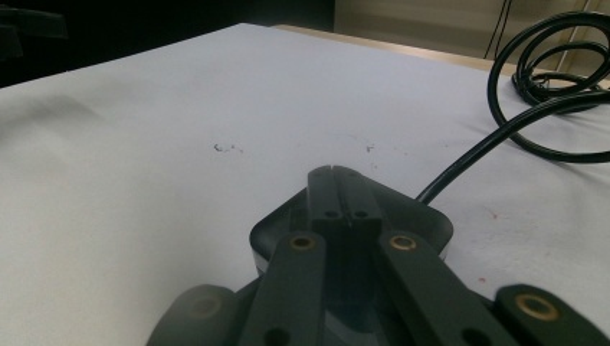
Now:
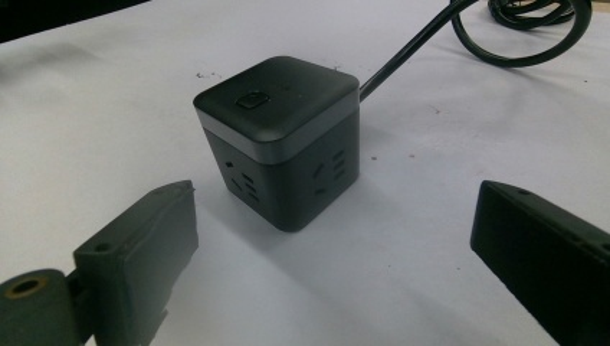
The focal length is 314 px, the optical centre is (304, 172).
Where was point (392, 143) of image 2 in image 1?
[454, 259]
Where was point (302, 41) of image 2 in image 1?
[326, 110]
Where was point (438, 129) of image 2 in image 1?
[502, 240]
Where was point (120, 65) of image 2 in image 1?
[125, 128]
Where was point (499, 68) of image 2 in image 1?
[546, 160]
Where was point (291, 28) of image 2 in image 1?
[310, 93]
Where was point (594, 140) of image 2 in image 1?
out of view
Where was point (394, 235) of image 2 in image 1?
out of view
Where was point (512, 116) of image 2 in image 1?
[581, 227]
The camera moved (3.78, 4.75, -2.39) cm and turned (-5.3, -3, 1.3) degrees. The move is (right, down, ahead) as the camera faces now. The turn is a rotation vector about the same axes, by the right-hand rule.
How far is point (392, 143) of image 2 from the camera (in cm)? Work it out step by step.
In image 1: (454, 259)
Lens distortion: small
Corrected for the turn = (454, 259) rotated by (5.3, 3, -1.3) degrees = (473, 227)
Shift in y = 227 - 143 = 84 px
Pixels from centre = 227 - 172 = 55 px
Depth = (focal length * move down - pixels from centre * move ahead) / shift = (314 * 4.75 - 55 * (-2.39)) / 84 = (1491.5 - (-131.45)) / 84 = 1622.95 / 84 = 19.3 cm
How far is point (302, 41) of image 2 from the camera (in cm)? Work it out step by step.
In image 1: (326, 110)
Lens distortion: small
Corrected for the turn = (326, 110) rotated by (5.3, 3, -1.3) degrees = (342, 78)
Shift in x = 342 - 302 = 40 px
Pixels from centre = 342 - 304 = 38 px
Depth = (focal length * move right - pixels from centre * move ahead) / shift = (314 * 3.78 - 38 * (-2.39)) / 40 = (1186.92 - (-90.82)) / 40 = 1277.74 / 40 = 31.9 cm
